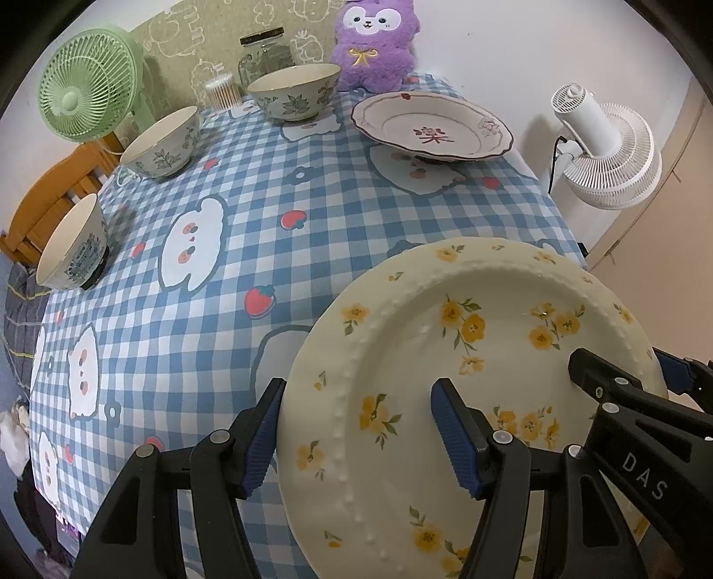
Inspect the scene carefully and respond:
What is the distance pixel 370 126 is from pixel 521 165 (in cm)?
17.2

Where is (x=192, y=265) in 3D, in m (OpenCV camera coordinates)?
(-0.145, -0.040, 0.204)

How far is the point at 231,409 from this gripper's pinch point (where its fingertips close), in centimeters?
8.9

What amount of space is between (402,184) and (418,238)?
6.6 centimetres

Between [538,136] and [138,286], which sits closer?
[138,286]

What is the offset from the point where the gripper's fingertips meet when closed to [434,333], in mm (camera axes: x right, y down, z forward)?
(37, -24, 1)

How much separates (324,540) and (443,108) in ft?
1.351

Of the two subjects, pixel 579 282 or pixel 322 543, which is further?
pixel 579 282

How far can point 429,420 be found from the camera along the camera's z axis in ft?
0.380

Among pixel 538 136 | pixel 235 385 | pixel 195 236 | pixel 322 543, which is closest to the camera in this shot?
pixel 322 543

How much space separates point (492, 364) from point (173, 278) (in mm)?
250

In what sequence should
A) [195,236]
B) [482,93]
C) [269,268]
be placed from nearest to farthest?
[269,268]
[195,236]
[482,93]

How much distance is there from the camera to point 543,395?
11.6 cm

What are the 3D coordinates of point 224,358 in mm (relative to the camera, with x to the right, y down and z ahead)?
(-91, 32, 167)

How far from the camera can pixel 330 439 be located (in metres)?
0.093

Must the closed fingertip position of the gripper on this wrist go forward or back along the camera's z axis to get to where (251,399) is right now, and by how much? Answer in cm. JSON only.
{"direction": "forward", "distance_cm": 2.5}

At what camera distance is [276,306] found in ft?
0.596

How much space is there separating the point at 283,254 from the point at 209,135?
317 millimetres

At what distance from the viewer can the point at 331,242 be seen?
0.662 feet

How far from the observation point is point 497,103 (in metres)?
0.431

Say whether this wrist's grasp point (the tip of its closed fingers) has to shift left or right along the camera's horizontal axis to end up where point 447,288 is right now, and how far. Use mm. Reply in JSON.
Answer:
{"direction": "right", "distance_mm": 43}

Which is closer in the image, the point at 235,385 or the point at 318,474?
the point at 318,474

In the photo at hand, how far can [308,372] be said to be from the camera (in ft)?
0.354

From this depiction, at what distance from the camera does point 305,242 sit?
0.667 ft

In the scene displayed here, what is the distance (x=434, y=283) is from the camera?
0.418ft

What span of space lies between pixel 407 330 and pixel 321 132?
278 mm

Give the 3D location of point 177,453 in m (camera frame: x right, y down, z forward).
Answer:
(-0.058, 0.046, 0.065)
